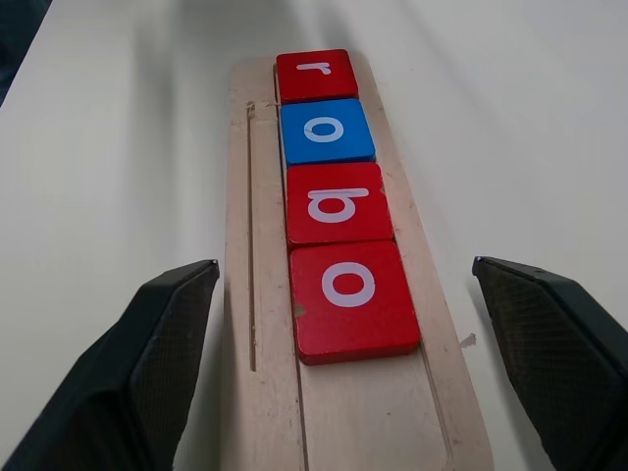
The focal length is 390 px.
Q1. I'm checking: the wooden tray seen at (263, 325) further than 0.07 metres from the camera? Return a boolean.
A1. True

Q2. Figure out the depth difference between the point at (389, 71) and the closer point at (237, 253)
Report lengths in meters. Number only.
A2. 0.067

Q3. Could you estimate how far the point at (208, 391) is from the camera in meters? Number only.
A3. 0.097

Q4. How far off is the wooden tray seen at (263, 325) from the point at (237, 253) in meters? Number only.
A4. 0.024

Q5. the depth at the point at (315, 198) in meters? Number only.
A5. 0.113

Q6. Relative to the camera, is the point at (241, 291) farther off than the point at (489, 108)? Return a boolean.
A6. False

